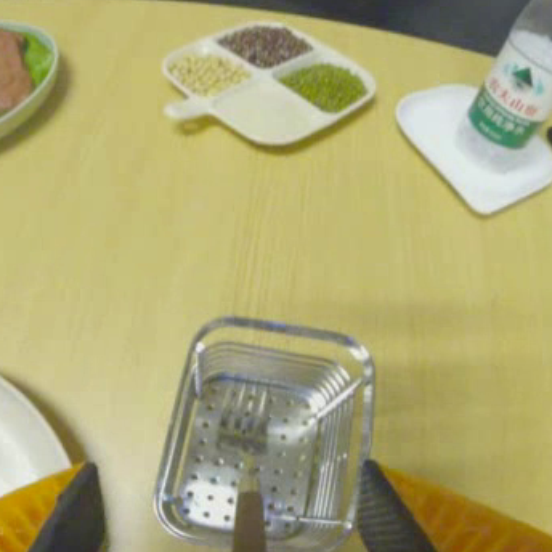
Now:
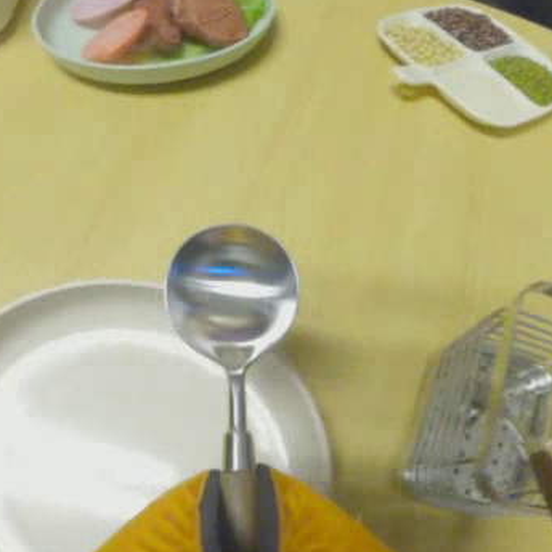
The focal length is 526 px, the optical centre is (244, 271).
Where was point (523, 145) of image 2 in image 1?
[315, 157]
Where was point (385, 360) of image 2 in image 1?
[154, 400]
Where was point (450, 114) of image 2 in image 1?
[233, 140]
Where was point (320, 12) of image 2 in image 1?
[114, 56]
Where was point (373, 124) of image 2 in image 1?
[151, 165]
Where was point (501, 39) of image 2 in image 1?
[298, 50]
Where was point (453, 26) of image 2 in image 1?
[245, 47]
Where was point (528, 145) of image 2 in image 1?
[320, 156]
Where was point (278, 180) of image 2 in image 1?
[50, 237]
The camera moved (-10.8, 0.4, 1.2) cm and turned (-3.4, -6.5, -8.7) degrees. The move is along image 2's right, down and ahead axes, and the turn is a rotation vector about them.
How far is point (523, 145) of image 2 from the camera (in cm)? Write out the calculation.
Same point in image 1: (315, 157)
Lens distortion: too large to triangulate
Depth ≈ 36.2 cm
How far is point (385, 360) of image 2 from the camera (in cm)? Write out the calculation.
Same point in image 1: (154, 400)
Lens distortion: too large to triangulate
Depth ≈ 28.7 cm
